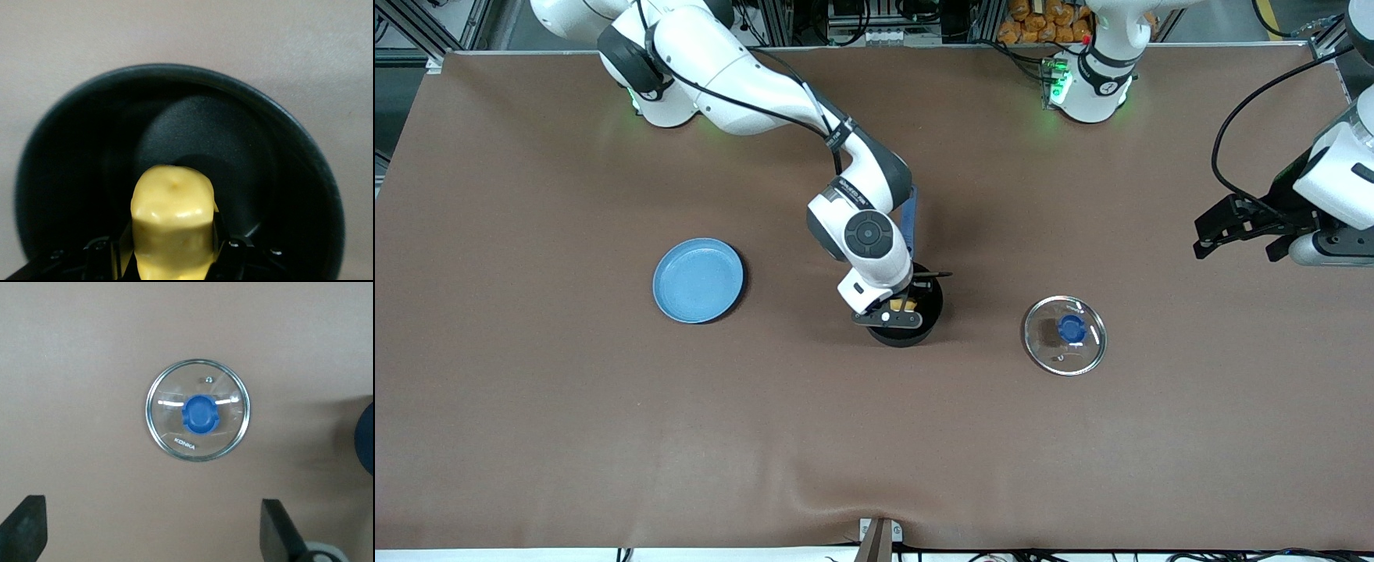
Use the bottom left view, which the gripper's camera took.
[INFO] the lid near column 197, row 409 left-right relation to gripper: right
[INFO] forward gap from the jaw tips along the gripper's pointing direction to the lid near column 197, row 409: 40cm
